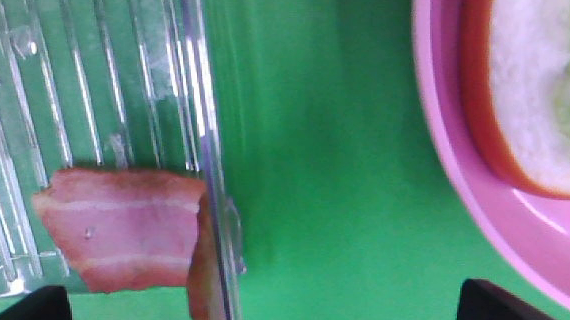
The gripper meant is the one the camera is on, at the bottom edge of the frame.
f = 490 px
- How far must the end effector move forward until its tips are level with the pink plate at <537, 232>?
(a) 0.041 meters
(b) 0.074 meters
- (a) 0.041 meters
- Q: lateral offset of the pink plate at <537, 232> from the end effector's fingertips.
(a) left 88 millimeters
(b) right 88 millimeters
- (b) right 88 millimeters
